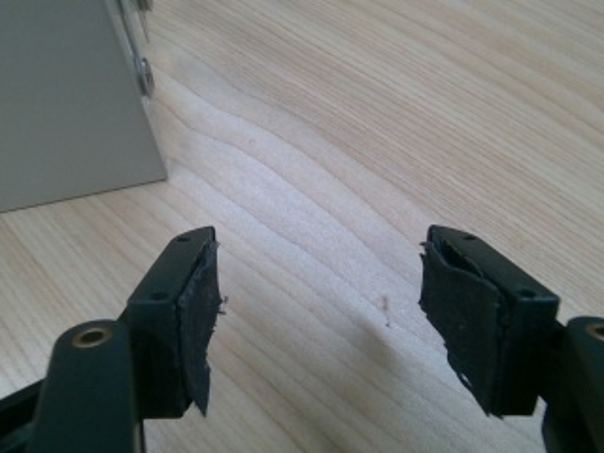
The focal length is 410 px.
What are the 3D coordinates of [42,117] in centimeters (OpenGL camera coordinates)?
(-7.0, 2.9, -10.7)

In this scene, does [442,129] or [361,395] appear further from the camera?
[442,129]

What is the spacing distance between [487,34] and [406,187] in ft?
0.335

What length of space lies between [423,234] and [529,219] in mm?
40

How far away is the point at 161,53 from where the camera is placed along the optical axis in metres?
0.174

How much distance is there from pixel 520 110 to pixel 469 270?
0.122m

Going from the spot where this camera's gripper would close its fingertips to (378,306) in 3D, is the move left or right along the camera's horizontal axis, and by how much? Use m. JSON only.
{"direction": "right", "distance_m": 0.019}

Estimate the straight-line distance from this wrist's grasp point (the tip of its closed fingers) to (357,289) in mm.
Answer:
24

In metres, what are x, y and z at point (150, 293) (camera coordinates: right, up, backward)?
(-0.025, -0.011, -0.068)

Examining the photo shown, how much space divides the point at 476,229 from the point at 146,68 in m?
0.117

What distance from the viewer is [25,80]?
0.097 metres

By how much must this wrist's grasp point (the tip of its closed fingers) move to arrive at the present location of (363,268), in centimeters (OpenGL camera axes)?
(1.5, -0.7, -2.0)

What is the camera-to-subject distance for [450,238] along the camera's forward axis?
90mm

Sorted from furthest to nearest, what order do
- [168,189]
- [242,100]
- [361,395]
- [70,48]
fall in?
[242,100], [168,189], [361,395], [70,48]

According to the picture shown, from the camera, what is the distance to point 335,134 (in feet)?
0.519

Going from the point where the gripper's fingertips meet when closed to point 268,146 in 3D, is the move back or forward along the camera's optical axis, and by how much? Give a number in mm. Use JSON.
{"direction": "forward", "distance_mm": 41}

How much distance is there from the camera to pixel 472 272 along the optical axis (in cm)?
7.9

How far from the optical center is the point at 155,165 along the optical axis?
5.28 inches

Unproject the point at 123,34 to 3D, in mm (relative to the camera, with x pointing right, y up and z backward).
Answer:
(-44, 47, -99)

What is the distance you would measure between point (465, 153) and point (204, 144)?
99 millimetres

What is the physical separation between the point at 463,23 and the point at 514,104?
0.054 meters

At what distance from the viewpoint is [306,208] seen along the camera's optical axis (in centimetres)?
14.2

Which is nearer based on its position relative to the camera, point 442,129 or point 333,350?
point 333,350

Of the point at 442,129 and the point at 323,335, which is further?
the point at 442,129

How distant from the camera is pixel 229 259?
13.0 centimetres

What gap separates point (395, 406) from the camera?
113mm

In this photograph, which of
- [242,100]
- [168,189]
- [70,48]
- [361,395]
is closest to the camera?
[70,48]
